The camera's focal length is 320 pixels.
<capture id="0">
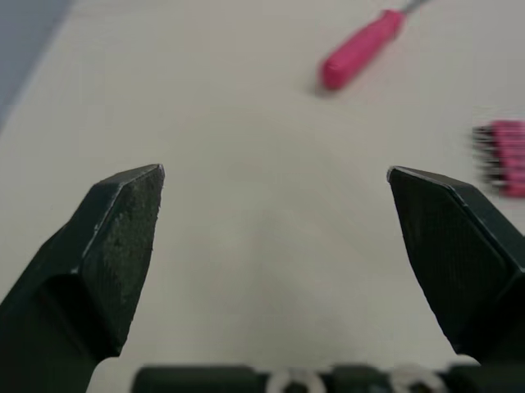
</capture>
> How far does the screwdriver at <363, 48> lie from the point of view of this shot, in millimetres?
248
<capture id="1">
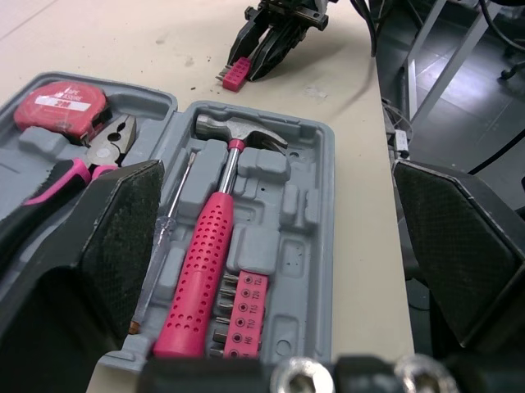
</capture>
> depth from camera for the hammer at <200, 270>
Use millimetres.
176
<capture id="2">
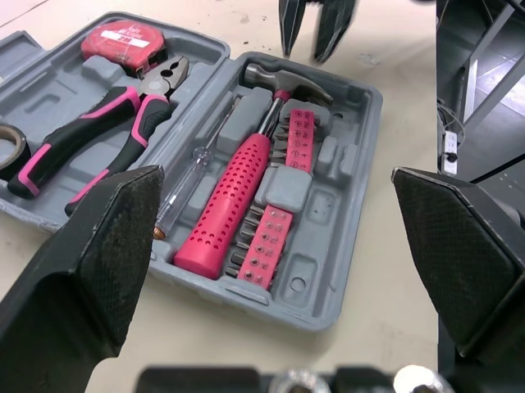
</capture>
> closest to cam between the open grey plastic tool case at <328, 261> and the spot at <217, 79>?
open grey plastic tool case at <328, 261>
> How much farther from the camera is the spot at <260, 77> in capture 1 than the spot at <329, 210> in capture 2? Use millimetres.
113
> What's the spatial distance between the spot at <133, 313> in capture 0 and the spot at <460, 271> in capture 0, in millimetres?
72
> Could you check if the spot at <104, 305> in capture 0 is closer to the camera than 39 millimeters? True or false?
False
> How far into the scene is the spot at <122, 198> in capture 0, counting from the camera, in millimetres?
68
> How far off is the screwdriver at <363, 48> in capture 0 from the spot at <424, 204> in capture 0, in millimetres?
210
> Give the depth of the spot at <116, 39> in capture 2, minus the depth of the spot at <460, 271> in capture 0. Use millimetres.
181
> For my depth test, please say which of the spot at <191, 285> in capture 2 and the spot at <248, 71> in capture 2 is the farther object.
spot at <248, 71> in capture 2
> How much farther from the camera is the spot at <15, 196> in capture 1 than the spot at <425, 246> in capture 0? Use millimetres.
127
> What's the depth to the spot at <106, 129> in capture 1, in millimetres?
231
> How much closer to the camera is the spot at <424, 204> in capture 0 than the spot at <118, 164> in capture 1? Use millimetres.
136
